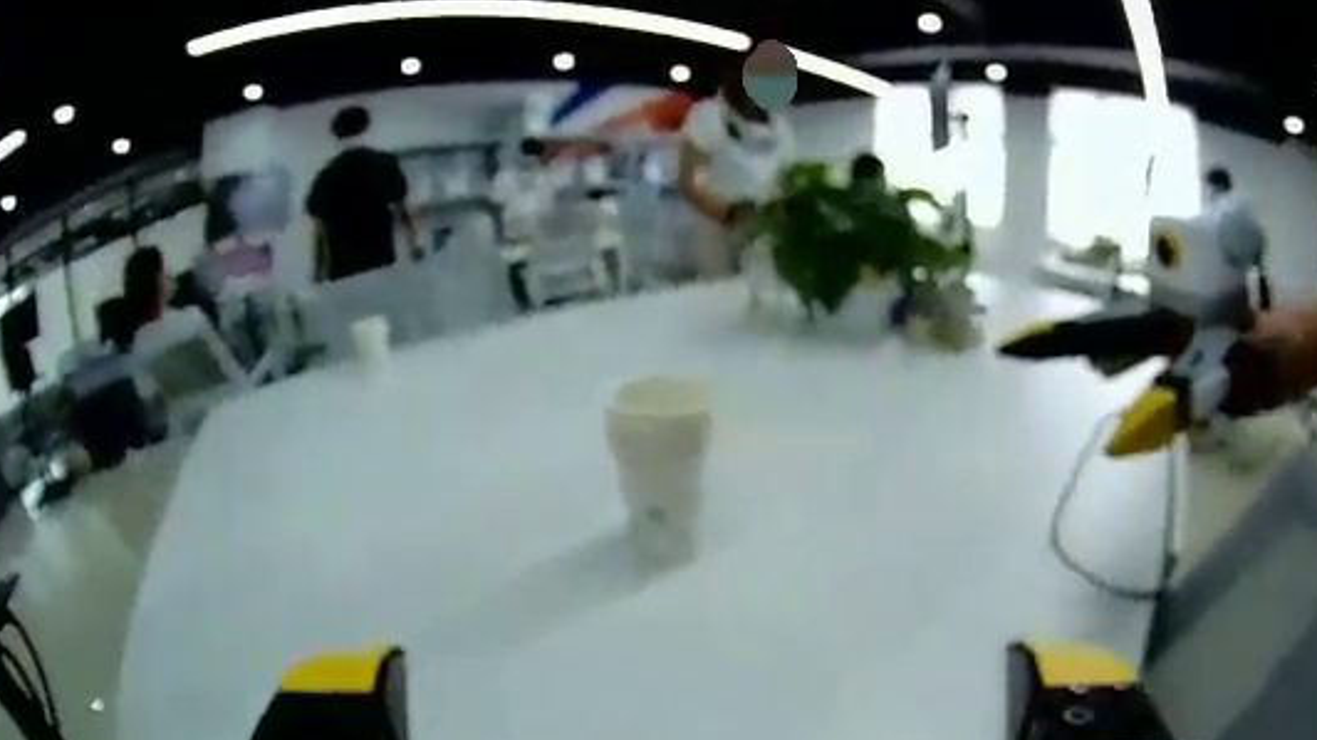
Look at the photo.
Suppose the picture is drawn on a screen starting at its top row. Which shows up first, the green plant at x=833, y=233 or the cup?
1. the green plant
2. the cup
1

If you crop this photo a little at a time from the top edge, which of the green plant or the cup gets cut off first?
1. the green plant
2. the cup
1

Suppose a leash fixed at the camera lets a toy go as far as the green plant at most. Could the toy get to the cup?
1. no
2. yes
2

